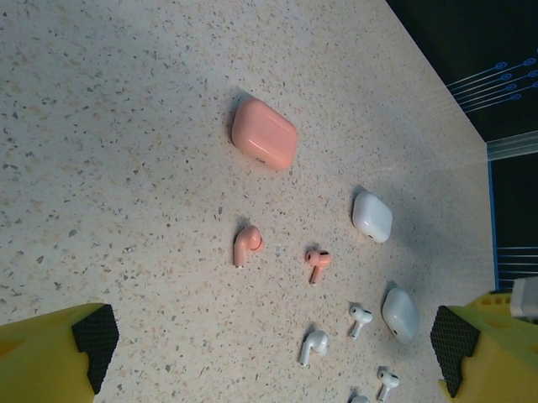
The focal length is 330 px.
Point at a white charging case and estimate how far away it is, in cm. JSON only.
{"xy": [400, 315], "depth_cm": 35.7}
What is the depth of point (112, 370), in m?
0.17
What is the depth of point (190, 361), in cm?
20.5
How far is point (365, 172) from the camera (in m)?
0.38
